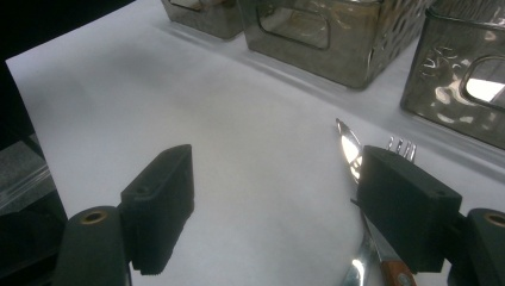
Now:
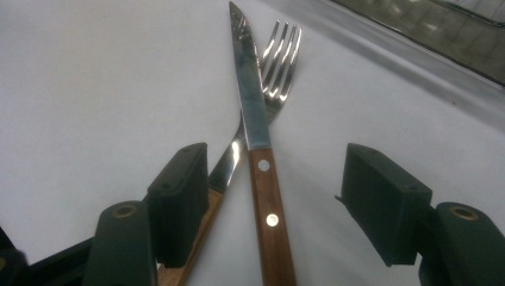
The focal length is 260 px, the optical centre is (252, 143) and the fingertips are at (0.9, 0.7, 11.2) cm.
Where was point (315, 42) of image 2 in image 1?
[424, 156]
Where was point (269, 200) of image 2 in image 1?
out of view
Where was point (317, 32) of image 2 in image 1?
[424, 148]
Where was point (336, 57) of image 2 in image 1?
[451, 172]
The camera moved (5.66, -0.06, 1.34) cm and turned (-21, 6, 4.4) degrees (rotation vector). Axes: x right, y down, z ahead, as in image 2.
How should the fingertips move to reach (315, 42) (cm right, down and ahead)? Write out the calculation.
Match in image 1: (424, 156)
Lens distortion: small
With the camera's turn undone = (424, 156) rotated by (21, -6, -4.4) degrees = (392, 48)
Parallax in x = 392 - 315 = 77 px
Pixels from centre = 392 - 252 = 140 px
Depth = (focal length * move right - pixels from centre * move ahead) / parallax = (260 * 5.66 - 140 * 1.34) / 77 = (1471.6 - 187.6) / 77 = 1284 / 77 = 16.7 cm
Right of the camera = (x - centre x) * depth / focal length = (315 - 252) * 16.7 / 260 = 4.0 cm
Down from the camera = (y - centre y) * depth / focal length = (42 - 143) * 16.7 / 260 = -6.5 cm
From the fingertips = (right, down, depth) - fingertips = (4.0, -6.5, 16.7) - (0.9, 0.7, 11.2) = (3.1, -7.2, 5.5) cm
Is that point where the fingertips would close? no
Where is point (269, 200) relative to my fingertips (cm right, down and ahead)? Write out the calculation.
Match in image 1: out of view, so can't triangulate
Depth by eye: about 12.6 cm
Right of the camera = (x - centre x) * depth / focal length = (269 - 252) * 12.6 / 260 = 0.8 cm
Down from the camera = (y - centre y) * depth / focal length = (200 - 143) * 12.6 / 260 = 2.8 cm
From the fingertips = (right, down, depth) - fingertips = (0.8, 2.8, 12.6) - (0.9, 0.7, 11.2) = (-0.1, 2.1, 1.4) cm
Is that point where the fingertips would close? no
